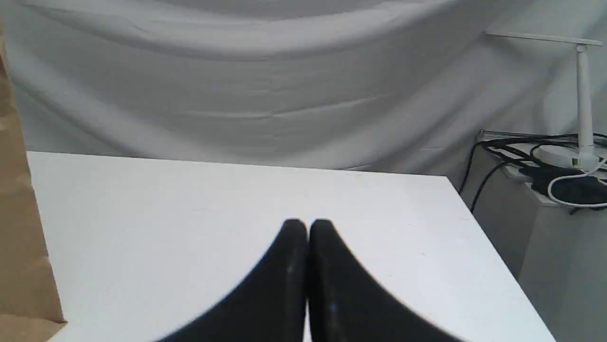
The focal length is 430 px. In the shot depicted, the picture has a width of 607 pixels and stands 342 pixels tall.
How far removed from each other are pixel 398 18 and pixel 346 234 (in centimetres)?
72.2

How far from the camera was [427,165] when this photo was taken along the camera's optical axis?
1.308 meters

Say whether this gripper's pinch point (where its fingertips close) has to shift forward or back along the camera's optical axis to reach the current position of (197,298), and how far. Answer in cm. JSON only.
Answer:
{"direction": "forward", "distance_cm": 29.9}

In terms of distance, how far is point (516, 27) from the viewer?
1152 mm

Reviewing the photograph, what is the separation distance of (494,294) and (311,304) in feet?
1.361

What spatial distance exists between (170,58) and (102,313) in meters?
0.830

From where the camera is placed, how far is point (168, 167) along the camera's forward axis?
681 mm

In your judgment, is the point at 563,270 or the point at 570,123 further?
the point at 570,123

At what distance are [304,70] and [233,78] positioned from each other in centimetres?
19.1

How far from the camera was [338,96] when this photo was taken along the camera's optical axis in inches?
47.75

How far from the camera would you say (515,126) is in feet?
4.179

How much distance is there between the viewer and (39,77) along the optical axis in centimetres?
114.2

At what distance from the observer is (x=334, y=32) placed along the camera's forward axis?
1.098m

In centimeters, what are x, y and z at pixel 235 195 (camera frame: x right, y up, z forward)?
(-10.2, -7.1, 60.7)

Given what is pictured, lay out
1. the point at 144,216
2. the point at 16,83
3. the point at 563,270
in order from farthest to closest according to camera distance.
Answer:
the point at 16,83 > the point at 563,270 > the point at 144,216

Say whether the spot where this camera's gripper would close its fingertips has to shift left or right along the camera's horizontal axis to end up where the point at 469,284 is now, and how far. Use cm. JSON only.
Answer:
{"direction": "right", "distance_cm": 17.1}

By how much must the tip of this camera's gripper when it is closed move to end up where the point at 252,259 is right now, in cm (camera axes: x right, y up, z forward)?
(-6.2, -9.7, 36.0)

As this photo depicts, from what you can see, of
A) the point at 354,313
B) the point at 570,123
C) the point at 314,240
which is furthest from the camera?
the point at 570,123

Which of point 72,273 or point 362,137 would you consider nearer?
point 72,273

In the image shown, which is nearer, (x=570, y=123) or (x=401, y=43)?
(x=401, y=43)

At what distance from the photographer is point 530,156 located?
108.6 cm

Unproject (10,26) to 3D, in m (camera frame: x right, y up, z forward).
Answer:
(-0.739, 0.295, 1.076)

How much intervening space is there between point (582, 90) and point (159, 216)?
97.9 centimetres

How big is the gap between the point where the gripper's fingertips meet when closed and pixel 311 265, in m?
0.025

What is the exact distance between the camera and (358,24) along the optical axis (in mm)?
1090

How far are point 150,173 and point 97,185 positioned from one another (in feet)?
0.242

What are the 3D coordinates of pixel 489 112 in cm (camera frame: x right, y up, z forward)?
(52.3, 9.6, 125.0)
